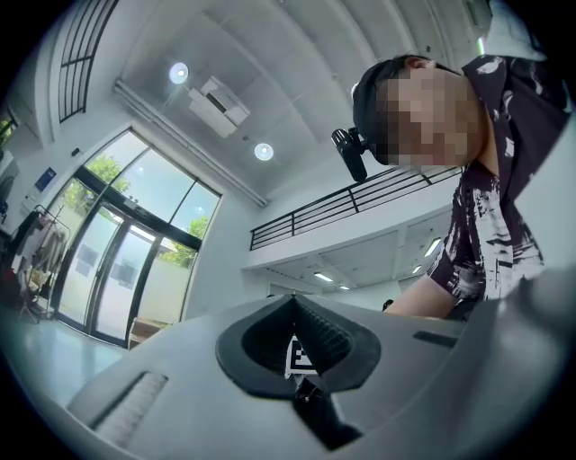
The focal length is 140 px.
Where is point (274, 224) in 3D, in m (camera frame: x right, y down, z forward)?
(-0.418, -0.101, 3.922)

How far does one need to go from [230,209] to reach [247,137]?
2.37 metres

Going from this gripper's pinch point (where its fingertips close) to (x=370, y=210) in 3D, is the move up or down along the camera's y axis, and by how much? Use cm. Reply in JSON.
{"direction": "up", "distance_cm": 35.4}

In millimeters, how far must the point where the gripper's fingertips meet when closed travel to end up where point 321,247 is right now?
2432

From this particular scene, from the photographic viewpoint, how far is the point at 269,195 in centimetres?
463.3

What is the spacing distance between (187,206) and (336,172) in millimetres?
4087

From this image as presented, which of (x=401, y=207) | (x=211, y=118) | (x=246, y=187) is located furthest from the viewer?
(x=246, y=187)

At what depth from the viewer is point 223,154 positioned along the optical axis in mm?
3996

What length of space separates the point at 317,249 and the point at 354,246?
3.214 feet

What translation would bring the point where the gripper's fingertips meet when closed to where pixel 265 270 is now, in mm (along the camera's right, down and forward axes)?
(-762, 1347, 4128)

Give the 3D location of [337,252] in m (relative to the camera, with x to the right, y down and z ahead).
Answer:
(1.138, 0.574, 3.063)

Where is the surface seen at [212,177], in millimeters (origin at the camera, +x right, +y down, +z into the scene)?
(-2262, -1490, 3589)

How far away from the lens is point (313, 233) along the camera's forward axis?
2699mm

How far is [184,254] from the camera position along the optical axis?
2657 mm

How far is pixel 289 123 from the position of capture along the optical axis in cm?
352.2

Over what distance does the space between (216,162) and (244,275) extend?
10.782 feet

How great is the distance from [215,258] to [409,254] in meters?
5.23

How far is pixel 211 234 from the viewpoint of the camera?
3.19m

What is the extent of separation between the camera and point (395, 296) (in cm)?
464.6

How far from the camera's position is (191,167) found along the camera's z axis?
10.332ft

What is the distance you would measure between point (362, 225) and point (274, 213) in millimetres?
2686

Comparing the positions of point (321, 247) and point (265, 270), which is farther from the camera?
point (265, 270)

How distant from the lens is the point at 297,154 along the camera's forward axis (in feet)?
14.31

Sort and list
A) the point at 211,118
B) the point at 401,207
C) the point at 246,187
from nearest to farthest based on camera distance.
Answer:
the point at 401,207 < the point at 211,118 < the point at 246,187

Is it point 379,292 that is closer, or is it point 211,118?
point 211,118

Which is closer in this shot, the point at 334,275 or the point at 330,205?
the point at 330,205

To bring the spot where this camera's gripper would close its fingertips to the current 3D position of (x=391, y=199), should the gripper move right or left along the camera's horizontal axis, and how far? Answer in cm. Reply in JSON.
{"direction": "right", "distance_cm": 203.2}
